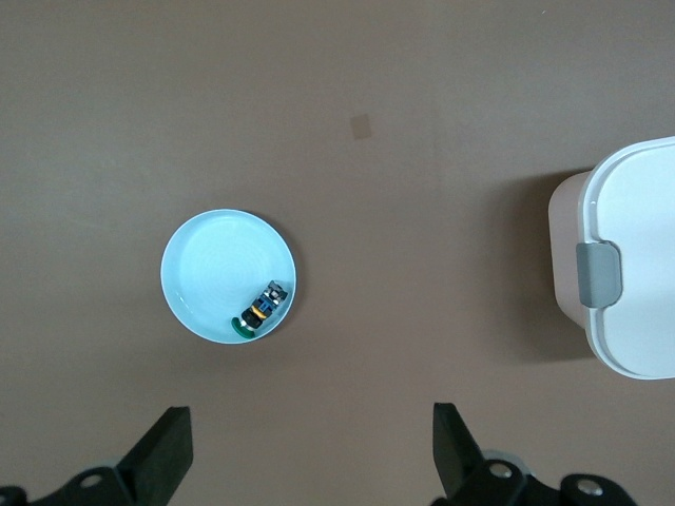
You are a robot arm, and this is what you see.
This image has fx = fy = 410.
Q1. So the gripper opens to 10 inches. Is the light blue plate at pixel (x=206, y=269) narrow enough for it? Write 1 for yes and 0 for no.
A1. 1

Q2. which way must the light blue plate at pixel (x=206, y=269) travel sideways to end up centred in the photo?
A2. Right

